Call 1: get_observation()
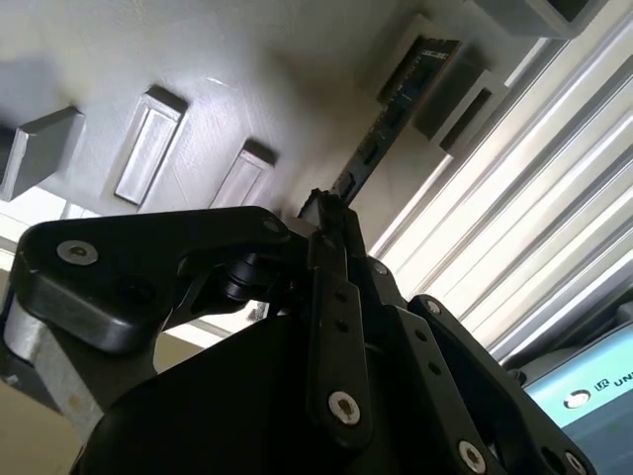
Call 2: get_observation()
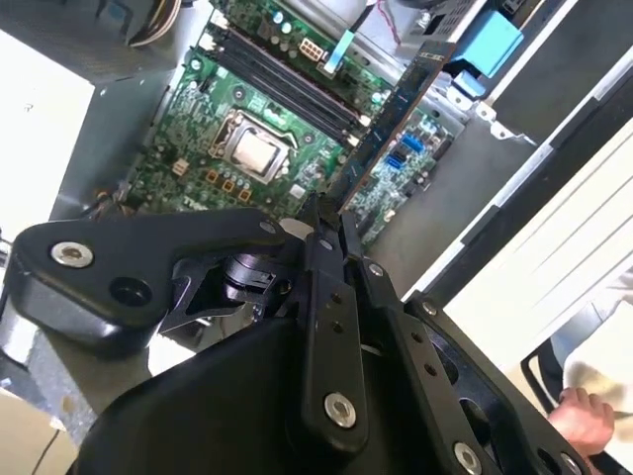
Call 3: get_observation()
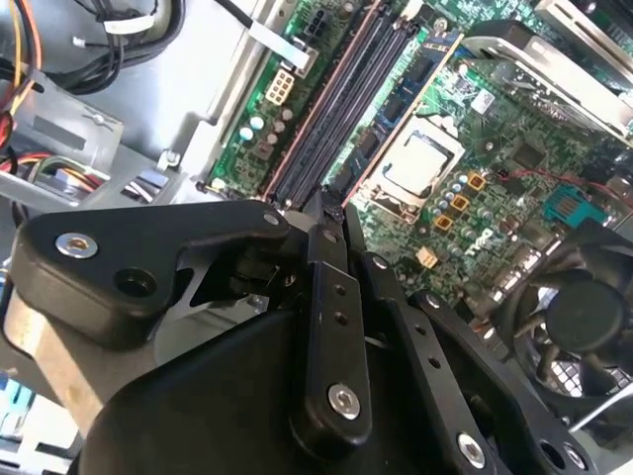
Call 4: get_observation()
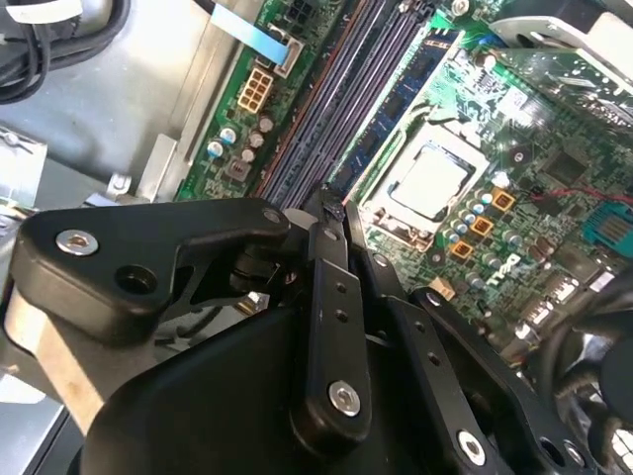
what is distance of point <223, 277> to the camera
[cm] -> About 10.4 centimeters
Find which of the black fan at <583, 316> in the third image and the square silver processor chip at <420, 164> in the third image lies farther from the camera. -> The square silver processor chip
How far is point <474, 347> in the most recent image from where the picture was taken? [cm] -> About 10.3 centimeters
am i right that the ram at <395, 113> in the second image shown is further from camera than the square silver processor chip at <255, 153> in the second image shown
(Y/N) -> N
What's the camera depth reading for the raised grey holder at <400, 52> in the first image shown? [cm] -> About 15.3 centimeters
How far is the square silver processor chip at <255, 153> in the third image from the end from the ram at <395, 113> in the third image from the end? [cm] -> About 24.1 centimeters
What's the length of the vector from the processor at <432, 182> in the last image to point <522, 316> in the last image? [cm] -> About 12.9 centimeters
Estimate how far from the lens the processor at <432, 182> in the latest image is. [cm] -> About 21.7 centimeters
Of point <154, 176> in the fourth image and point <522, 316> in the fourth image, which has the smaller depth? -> Point <154, 176> in the fourth image
